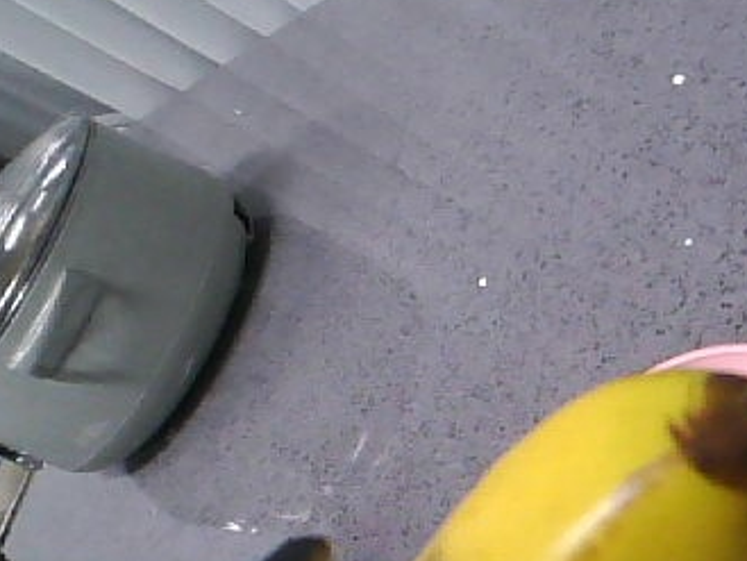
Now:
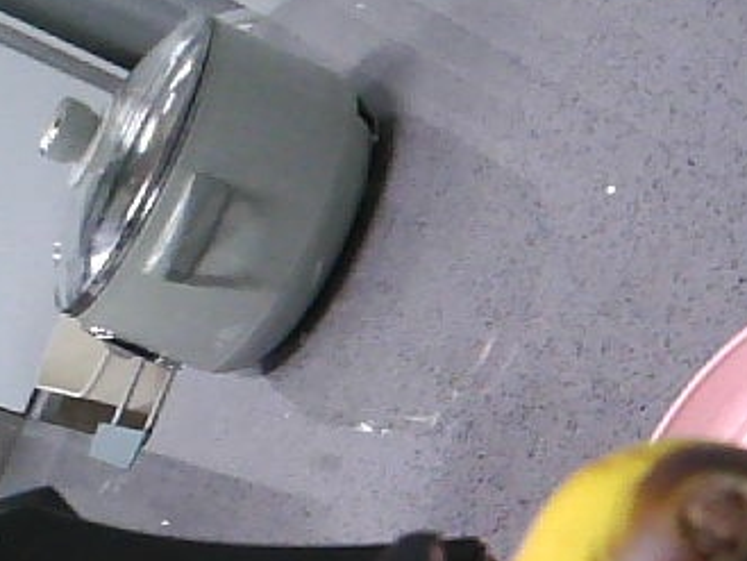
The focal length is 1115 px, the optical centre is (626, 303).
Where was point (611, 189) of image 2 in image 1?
[483, 282]
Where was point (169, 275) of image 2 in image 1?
[34, 371]
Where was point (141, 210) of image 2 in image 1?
[9, 305]
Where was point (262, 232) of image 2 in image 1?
[133, 328]
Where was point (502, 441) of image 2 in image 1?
[376, 522]
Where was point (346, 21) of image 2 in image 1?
[222, 127]
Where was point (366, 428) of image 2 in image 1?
[234, 526]
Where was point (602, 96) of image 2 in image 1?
[476, 197]
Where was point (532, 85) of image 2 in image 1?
[408, 187]
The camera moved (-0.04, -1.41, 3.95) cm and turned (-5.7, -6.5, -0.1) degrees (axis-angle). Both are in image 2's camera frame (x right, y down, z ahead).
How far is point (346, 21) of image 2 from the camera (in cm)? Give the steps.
Match in image 1: (222, 127)
Lens distortion: small
Without the rotation = (222, 127) rotated by (5.7, 6.5, 0.1) degrees = (354, 18)
Parallax in x = 354 − 346 = 8 px, too small to triangulate
Depth by eye ≈ 106.4 cm
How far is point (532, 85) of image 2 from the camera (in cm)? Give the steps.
Match in image 1: (408, 187)
Lens distortion: small
Without the rotation = (408, 187) rotated by (5.7, 6.5, 0.1) degrees = (535, 76)
Parallax in y = 76 − 85 = -9 px, too small to triangulate
Depth by eye ≈ 67.1 cm
